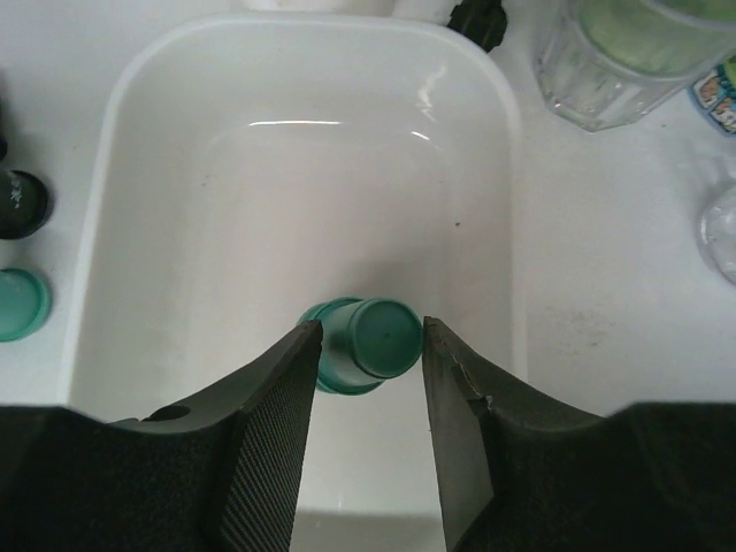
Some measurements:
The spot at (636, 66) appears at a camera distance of 18.8 cm.
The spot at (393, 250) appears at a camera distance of 23.0 cm.
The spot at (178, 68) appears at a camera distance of 19.3 cm.
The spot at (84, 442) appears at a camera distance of 3.8 cm.
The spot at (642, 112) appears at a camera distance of 22.4 cm.
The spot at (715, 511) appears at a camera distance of 2.9 cm.
